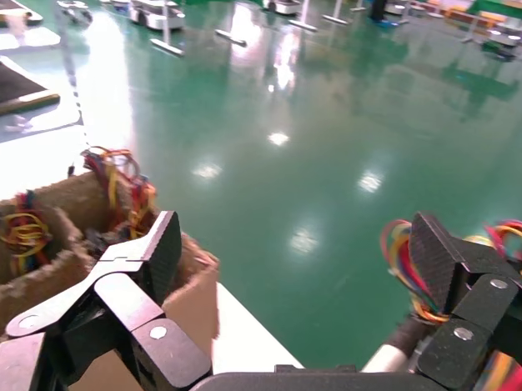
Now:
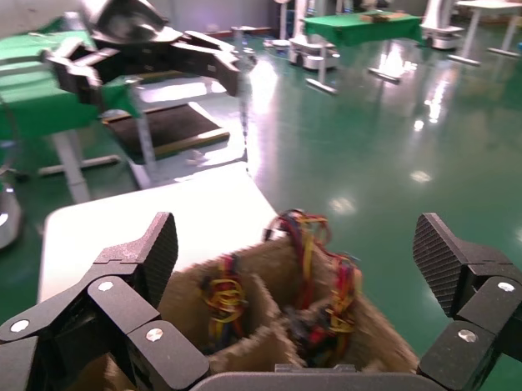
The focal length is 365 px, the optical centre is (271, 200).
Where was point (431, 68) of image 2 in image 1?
[276, 32]
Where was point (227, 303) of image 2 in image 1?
[26, 238]
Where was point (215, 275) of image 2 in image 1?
[8, 211]
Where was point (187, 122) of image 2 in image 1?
[2, 83]
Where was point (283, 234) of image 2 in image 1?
[89, 171]
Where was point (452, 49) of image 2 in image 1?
[292, 14]
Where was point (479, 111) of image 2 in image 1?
[320, 73]
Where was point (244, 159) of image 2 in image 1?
[80, 123]
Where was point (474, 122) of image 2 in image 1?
[313, 82]
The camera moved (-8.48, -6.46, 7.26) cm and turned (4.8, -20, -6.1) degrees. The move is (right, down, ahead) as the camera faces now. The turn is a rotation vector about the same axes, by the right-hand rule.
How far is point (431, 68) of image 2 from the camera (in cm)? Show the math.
Match in image 1: (276, 32)
Lens distortion: small
Corrected for the turn = (276, 32) rotated by (-4.8, 20, 6.1) degrees = (424, 65)
Shift in x = 424 − 431 = -7 px, too small to triangulate
Depth ≈ 492.2 cm
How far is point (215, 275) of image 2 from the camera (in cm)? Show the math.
Match in image 1: (8, 211)
Lens distortion: small
Corrected for the turn = (8, 211) rotated by (-4.8, 20, 6.1) degrees = (166, 220)
Shift in y = 220 − 275 = -55 px
Pixels from centre = 220 − 200 = 20 px
Depth = (focal length × move down − pixels from centre × move ahead) ÷ shift = (365 × (-6.46) − 20 × 7.26) ÷ (-55) = (-2357.9 − 145.2) ÷ (-55) = -2503.1 ÷ (-55) = 45.5 cm
